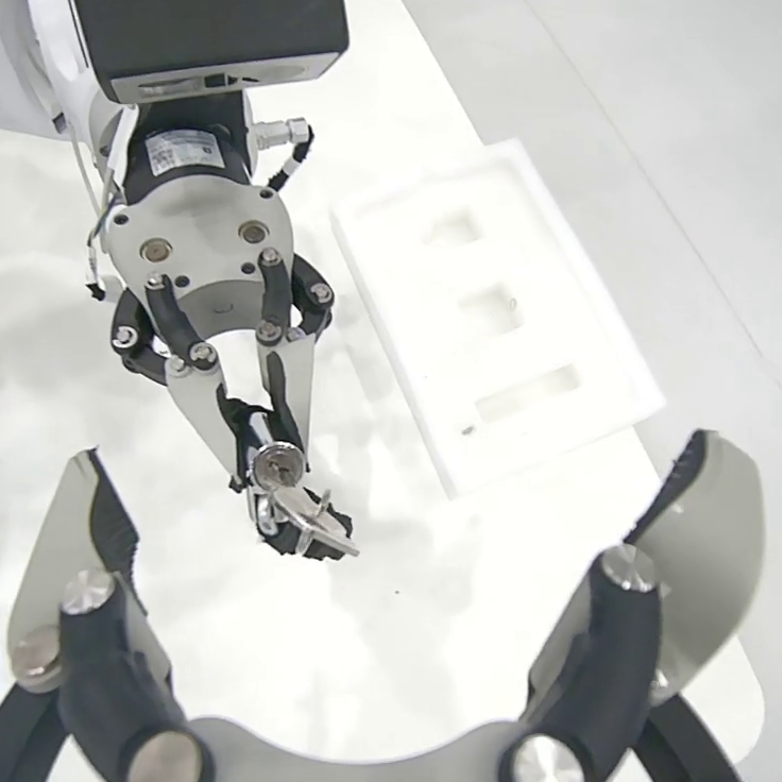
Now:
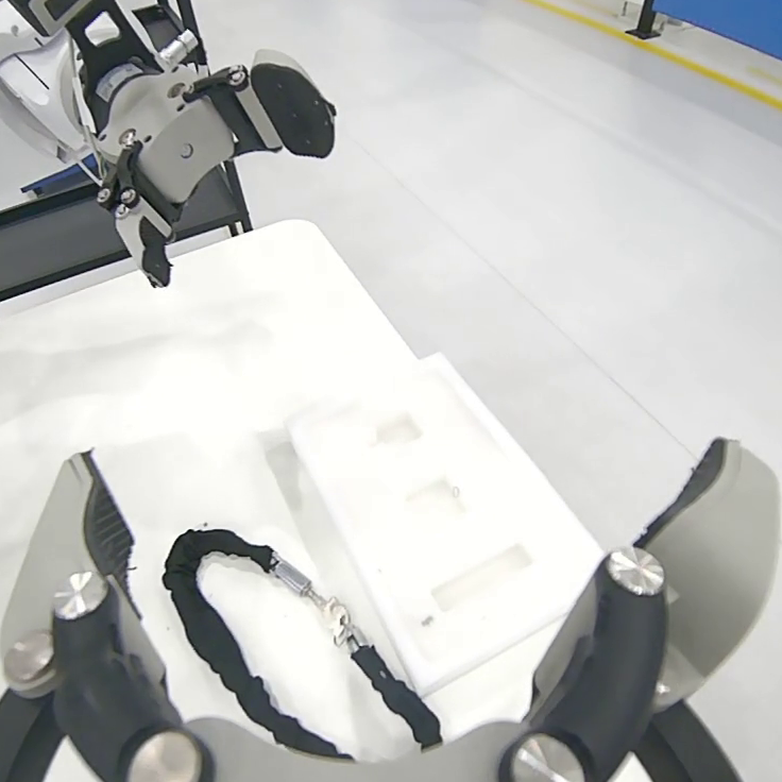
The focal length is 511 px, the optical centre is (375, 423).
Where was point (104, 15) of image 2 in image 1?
out of view
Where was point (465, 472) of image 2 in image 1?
[524, 283]
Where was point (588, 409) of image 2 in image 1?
[629, 233]
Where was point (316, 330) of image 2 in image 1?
[362, 92]
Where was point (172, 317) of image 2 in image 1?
hidden
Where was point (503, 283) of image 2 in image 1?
[563, 66]
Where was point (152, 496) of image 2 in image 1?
hidden
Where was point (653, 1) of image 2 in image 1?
out of view
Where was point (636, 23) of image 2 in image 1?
out of view
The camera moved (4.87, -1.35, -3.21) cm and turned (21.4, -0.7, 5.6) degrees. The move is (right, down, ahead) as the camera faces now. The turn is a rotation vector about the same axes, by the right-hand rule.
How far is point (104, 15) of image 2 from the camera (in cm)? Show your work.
Same point in image 1: out of view, so can't triangulate
Estimated depth ~ 28.5 cm
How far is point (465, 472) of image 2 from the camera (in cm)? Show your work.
Same point in image 1: (524, 283)
Lens distortion: small
With the camera's turn undone = (524, 283) rotated by (-21.4, 0.7, -5.6) degrees = (521, 463)
Disparity in x = 521 - 465 = 56 px
Pixels from centre = 521 - 375 = 146 px
Depth = (focal length * move right - pixels from centre * move ahead) / disparity = (511 * 4.87 - 146 * (-3.21)) / 56 = (2488.57 - (-468.66)) / 56 = 2957.23 / 56 = 52.8 cm
